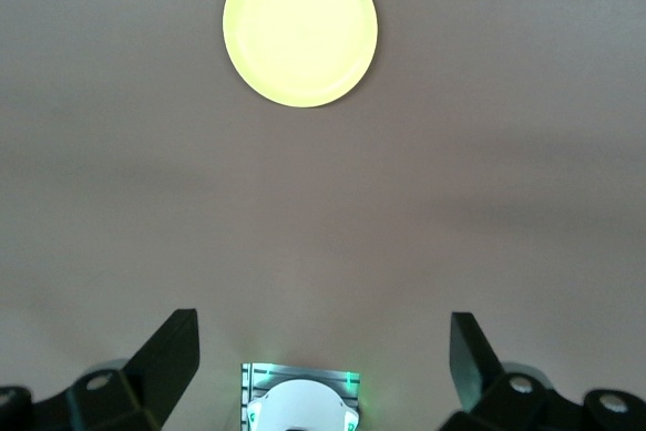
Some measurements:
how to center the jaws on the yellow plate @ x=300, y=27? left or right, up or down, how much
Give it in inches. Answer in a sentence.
That's 2in left and 7in up.
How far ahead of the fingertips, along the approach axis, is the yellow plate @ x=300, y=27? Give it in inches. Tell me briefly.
15in along the approach axis.
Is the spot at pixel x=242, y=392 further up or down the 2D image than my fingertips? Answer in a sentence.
The spot at pixel x=242, y=392 is further down in the 2D image.
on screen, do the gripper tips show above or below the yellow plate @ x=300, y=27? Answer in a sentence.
The gripper tips appear below the yellow plate @ x=300, y=27 in the photo.
